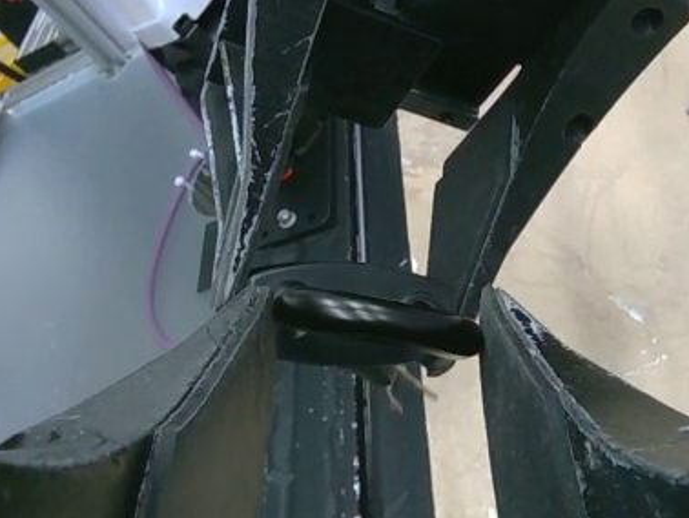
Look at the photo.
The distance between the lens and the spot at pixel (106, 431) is 8 centimetres.
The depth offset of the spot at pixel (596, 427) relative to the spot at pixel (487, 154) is -13 centimetres.
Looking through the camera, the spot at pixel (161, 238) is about 60 centimetres away.
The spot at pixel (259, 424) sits 12 centimetres from the camera.
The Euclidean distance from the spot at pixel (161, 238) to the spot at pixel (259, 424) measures 50 centimetres.
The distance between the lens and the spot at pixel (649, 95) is 43 centimetres.
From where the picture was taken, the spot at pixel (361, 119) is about 23 centimetres away.
